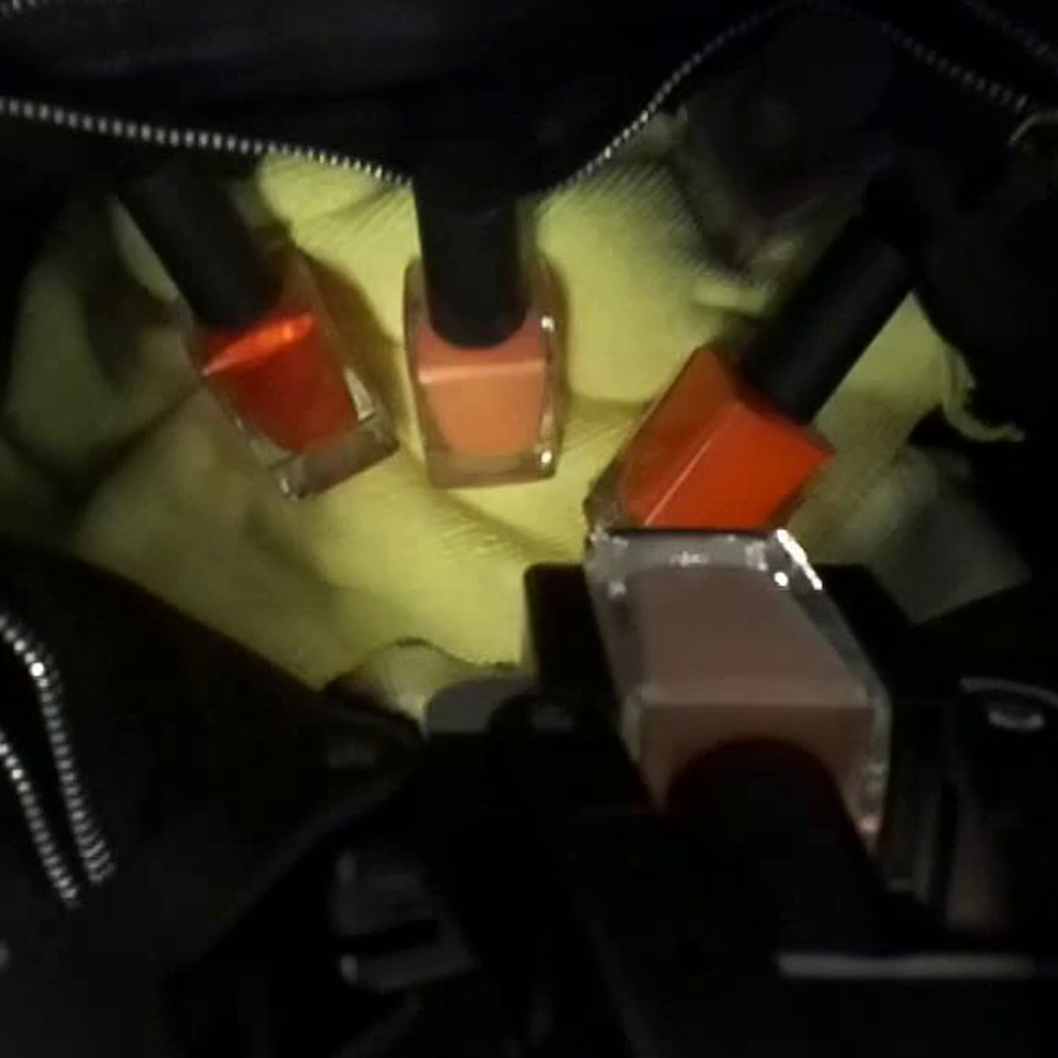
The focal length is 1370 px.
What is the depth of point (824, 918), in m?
0.115
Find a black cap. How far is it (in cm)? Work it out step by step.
Location: (176, 205)
Opposite edges: (165, 268), (242, 219)
Apparent span = sqrt((242 - 165)^2 + (268 - 219)^2) = 91 px
True span ≈ 1.6 cm
Distance from the camera = focal length * true span / apparent span = 1370 * 1.6 / 91 = 24.1 cm
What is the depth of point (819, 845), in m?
0.123
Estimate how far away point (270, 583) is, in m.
0.288
